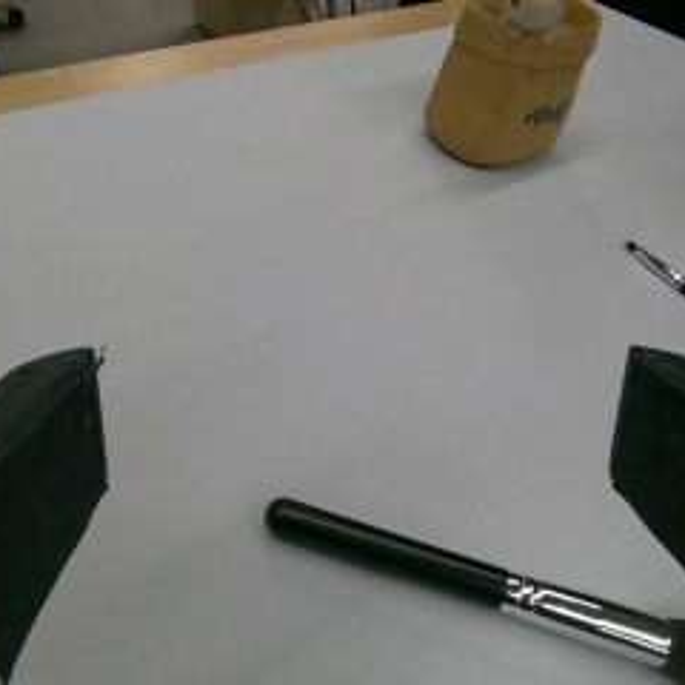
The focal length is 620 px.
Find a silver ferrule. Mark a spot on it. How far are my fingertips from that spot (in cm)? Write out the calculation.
Where the fingertips would meet: pixel (346, 383), depth ≈ 11.4 cm
Silver ferrule: pixel (589, 620), depth ≈ 17.9 cm
Ahead = object depth − fingertip depth = 17.9 − 11.4 = 6.5 cm
Right of the fingertips ≈ 7.6 cm
Down from the fingertips ≈ 7.4 cm
Total distance = √(ahead² + right² + down²) = √(6.5² + 7.6² + 7.4²) = 12.4 cm
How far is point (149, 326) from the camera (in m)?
0.255
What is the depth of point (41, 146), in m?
0.343
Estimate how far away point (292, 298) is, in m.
0.273
